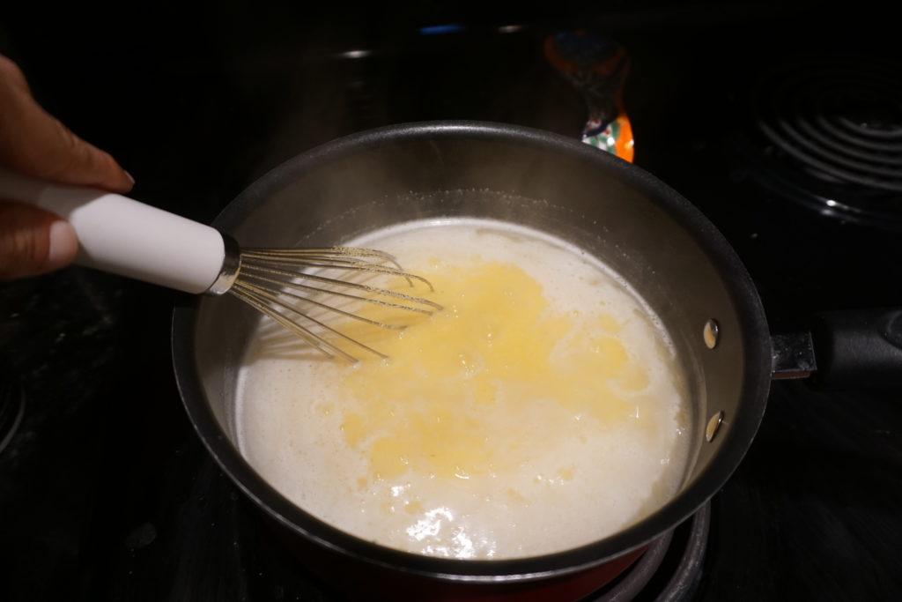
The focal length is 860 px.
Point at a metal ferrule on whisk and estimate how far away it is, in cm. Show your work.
Position in the image: (226, 268)
Endpoints: (218, 295), (234, 239)
Apparent span = sqrt((234 - 218)^2 + (295 - 239)^2) = 58 px
True span: about 2.2 cm
Depth = focal length * true span / apparent span = 860 * 2.2 / 58 = 32.6 cm
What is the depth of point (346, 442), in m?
0.383
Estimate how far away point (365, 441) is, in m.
0.382
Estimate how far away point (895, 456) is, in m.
0.413
